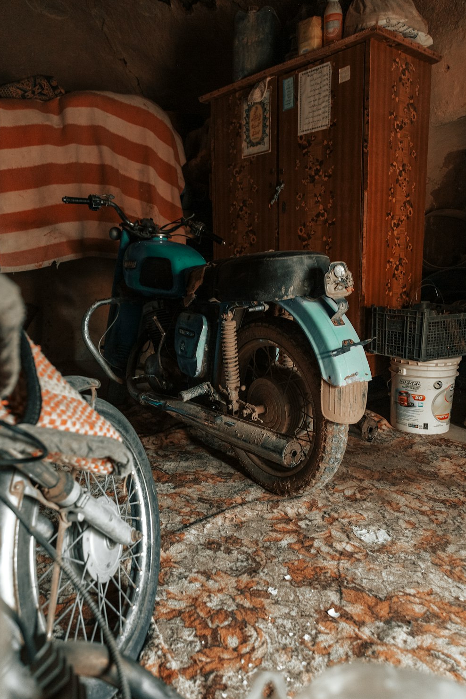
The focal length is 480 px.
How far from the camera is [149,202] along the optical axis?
12.5 ft

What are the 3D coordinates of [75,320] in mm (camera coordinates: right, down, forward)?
(-1341, -242, 4062)

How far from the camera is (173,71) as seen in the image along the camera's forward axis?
4.49 metres

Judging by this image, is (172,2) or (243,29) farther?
(172,2)

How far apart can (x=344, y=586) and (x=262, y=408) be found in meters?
0.86

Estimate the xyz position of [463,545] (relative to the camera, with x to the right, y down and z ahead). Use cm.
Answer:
(80, 68, 166)

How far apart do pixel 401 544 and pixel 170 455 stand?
1229 millimetres

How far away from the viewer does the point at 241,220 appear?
12.1ft

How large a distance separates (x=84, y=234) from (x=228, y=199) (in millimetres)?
1130

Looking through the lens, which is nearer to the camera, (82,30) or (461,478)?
(461,478)

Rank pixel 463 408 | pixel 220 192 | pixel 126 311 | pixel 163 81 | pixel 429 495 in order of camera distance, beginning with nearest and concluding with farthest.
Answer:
pixel 429 495
pixel 126 311
pixel 463 408
pixel 220 192
pixel 163 81

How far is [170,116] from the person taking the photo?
445 cm

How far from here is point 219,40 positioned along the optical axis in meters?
4.33

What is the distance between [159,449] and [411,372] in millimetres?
1467

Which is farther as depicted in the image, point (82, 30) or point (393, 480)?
point (82, 30)

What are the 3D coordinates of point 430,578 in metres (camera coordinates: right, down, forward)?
(0.61, 0.71, 1.48)

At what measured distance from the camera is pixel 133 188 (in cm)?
373

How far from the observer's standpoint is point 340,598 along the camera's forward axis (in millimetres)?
1398

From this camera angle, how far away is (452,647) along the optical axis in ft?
3.98

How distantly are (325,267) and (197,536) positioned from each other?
3.67ft

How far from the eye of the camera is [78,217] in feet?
11.6

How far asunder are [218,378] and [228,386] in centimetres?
9

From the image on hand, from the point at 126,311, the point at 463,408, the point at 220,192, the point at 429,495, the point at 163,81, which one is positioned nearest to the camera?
the point at 429,495
